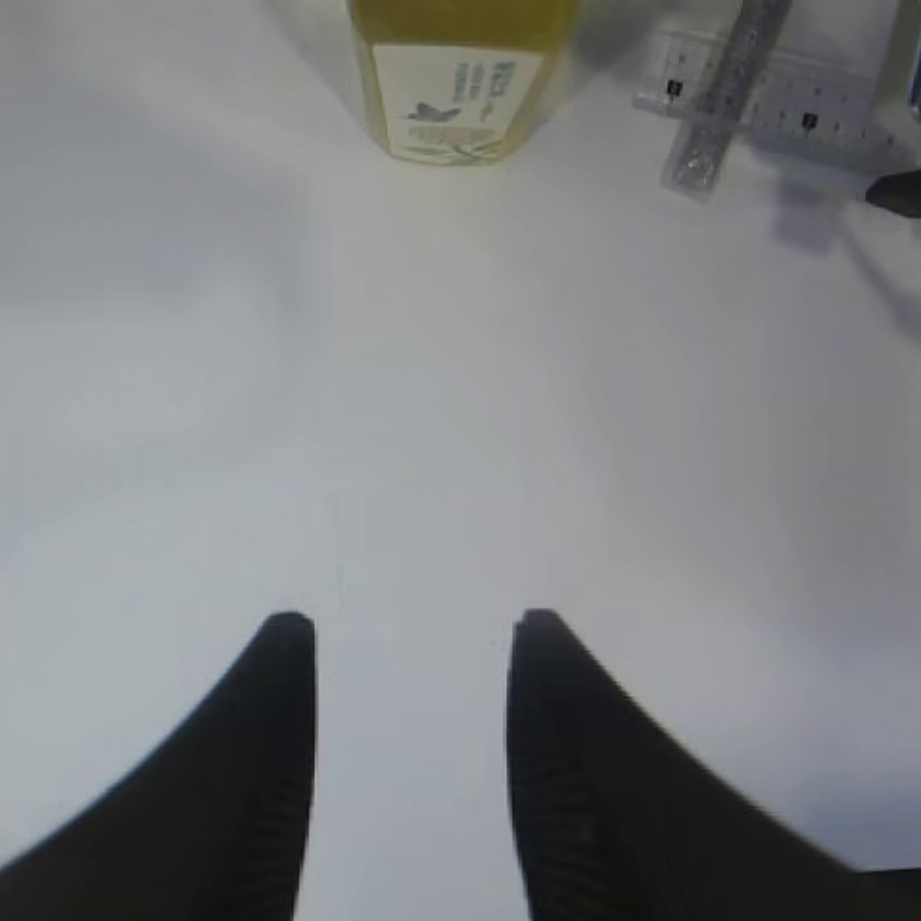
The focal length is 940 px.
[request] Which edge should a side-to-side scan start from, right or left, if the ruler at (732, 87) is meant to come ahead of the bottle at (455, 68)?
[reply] right
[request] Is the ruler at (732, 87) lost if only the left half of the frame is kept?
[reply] yes
